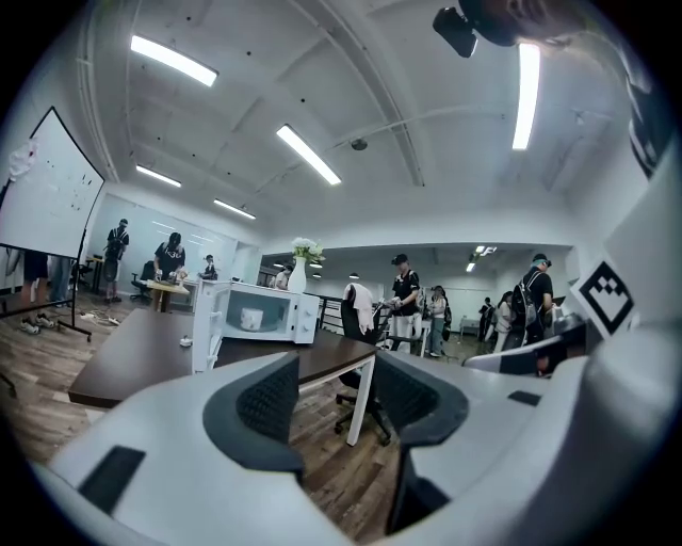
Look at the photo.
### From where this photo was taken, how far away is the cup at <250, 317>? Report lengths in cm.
67 cm

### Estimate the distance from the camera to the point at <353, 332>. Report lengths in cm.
127 cm

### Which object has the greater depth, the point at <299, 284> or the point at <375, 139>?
the point at <375, 139>

